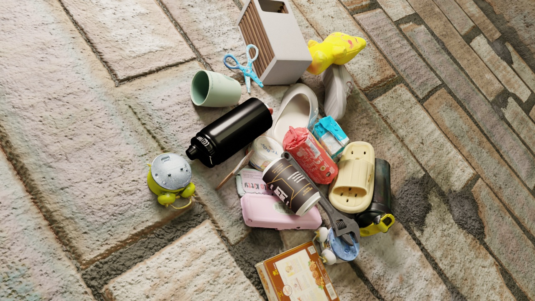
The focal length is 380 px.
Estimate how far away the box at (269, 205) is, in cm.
89.3
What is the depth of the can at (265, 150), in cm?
92.4
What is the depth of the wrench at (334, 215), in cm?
89.9
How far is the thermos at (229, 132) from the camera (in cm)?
86.0
